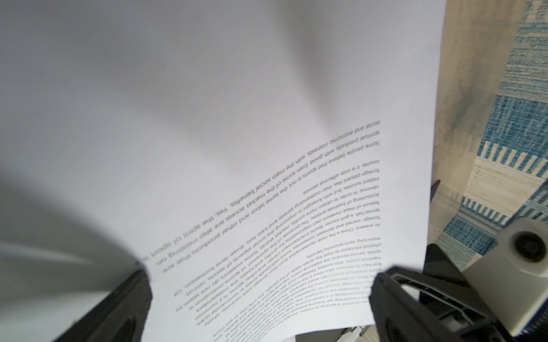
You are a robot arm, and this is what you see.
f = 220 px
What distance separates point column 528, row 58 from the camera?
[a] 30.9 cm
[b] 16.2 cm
[a] 30.9 cm
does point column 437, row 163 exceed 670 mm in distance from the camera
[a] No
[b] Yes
[a] No
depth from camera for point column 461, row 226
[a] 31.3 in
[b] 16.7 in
[a] 31.3 in
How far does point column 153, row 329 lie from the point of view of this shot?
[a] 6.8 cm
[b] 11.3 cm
[b] 11.3 cm
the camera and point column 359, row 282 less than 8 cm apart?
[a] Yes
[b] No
[b] No
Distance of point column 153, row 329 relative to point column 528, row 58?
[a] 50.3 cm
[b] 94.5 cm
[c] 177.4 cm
[a] 50.3 cm
